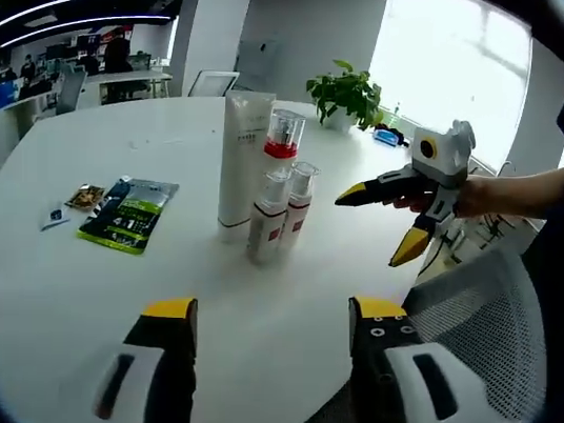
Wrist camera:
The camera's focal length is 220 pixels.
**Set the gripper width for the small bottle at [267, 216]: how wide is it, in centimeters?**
A grasp on the small bottle at [267, 216] requires a jaw opening of about 3.5 cm.

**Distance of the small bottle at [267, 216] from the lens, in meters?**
The estimated depth of the small bottle at [267, 216] from the camera is 0.220 m.

